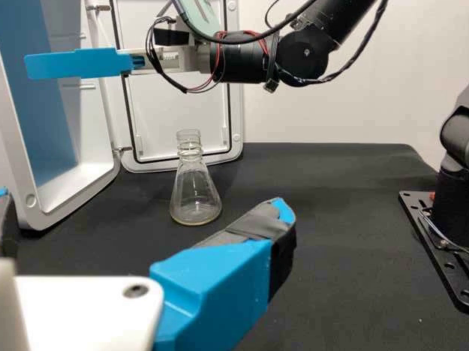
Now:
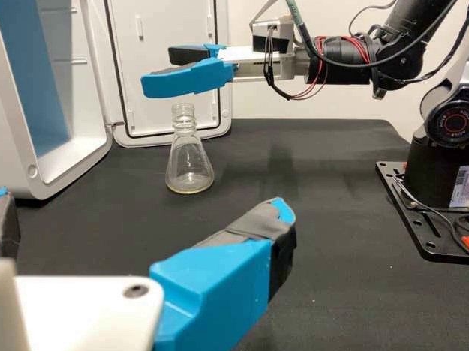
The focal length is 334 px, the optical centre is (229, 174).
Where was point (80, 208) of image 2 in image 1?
[79, 240]
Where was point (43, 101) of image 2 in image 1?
[50, 126]
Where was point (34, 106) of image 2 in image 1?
[40, 132]
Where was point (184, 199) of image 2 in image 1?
[190, 230]
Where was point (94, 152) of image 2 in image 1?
[100, 178]
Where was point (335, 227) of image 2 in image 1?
[355, 268]
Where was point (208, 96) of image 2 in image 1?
[218, 119]
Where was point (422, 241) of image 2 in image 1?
[455, 289]
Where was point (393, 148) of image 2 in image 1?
[417, 176]
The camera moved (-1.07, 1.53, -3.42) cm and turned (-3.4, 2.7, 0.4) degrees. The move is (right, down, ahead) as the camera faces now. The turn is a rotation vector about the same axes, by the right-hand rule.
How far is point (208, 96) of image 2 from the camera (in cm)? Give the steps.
Match in image 1: (218, 119)
Lens distortion: small
With the camera's turn undone = (218, 119) rotated by (3.4, -2.7, -0.4) degrees = (202, 98)
Disparity in x = 202 − 208 = -6 px, too small to triangulate
Depth by eye ≈ 76.1 cm
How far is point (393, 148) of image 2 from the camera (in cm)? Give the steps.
Match in image 1: (417, 176)
Lens distortion: small
With the camera's turn undone = (417, 176) rotated by (3.4, -2.7, -0.4) degrees = (397, 155)
Disparity in y = 155 − 148 = 7 px, too small to triangulate
Depth by eye ≈ 69.4 cm
